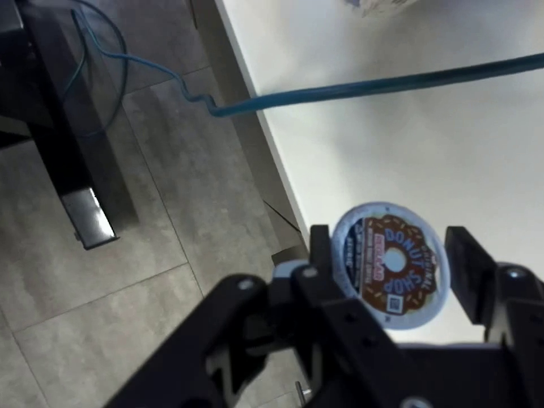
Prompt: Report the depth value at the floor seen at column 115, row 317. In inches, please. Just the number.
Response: 45

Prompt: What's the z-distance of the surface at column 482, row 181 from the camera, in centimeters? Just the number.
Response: 30

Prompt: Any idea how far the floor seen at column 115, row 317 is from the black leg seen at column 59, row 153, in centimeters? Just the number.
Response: 44

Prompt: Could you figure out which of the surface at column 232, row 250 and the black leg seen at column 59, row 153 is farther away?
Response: surface at column 232, row 250

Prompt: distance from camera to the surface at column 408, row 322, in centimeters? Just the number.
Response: 14

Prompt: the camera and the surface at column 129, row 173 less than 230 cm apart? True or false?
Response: True.

